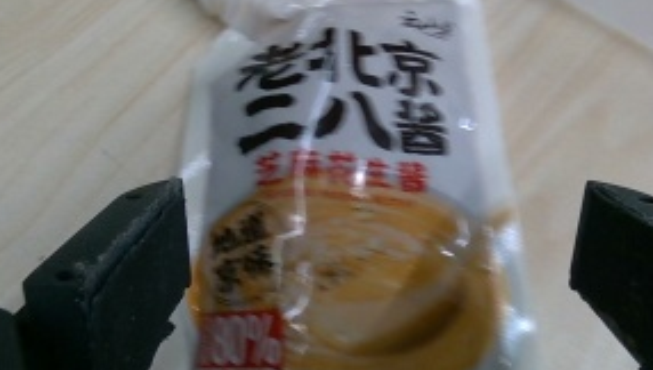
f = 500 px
Range to the spouted sauce pouch at x=357, y=222, in millimetres? Format: JSON
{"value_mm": 117}

Judging by depth only, is the spot at pixel x=277, y=341 nearer to the viewer than the spot at pixel x=523, y=39? Format: JSON
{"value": true}

Am I right that the spot at pixel x=60, y=174 is closer to the camera than the spot at pixel x=62, y=346, or not? Format: JSON
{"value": false}

How far are the spouted sauce pouch at x=357, y=222 and the spot at pixel x=277, y=341 from each other, in millimetres? Format: JSON
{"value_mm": 32}

Camera-to-spot at pixel x=106, y=117 range, in millimetres? Format: JSON
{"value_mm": 145}

Please tell me the depth of the spot at pixel x=519, y=307 as seen from the camera. [millimetres] Format: JSON
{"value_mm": 130}

